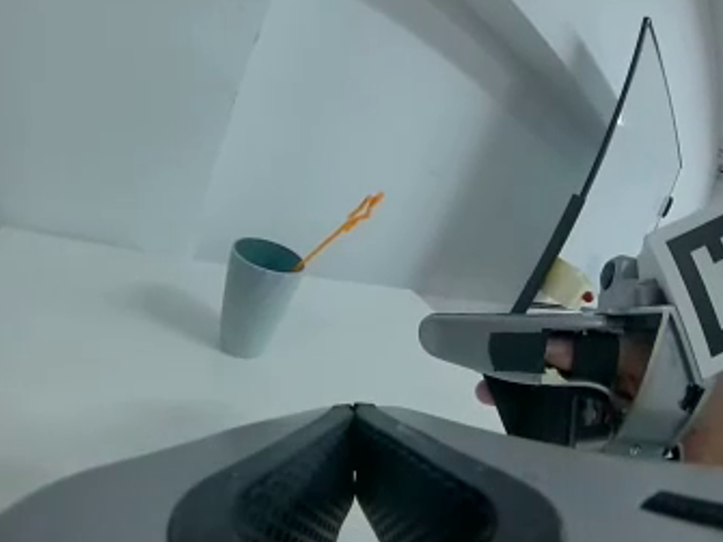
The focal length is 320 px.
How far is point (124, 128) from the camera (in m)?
0.374
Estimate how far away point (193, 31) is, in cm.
35.9
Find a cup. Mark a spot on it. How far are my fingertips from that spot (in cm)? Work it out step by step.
Where the fingertips would meet: pixel (366, 400), depth ≈ 11.0 cm
Cup: pixel (262, 279), depth ≈ 29.9 cm
Ahead = object depth - fingertip depth = 29.9 - 11.0 = 18.9 cm
Right of the fingertips ≈ -8.5 cm
Down from the fingertips ≈ -2.7 cm
Straight-line distance = √(ahead² + right² + down²) = √(18.9² + (-8.5)² + (-2.7)²) = 20.9 cm
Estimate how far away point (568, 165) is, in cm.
115.4
